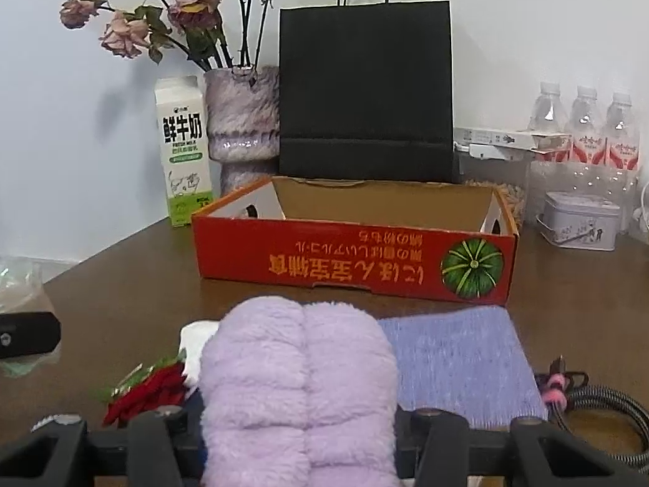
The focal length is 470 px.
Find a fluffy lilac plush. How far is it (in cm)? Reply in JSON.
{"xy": [299, 387], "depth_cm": 10.0}
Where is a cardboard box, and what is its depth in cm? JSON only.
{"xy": [420, 240], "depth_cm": 40.8}
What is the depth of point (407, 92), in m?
0.578
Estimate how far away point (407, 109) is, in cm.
58.8
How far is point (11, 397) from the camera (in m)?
0.303
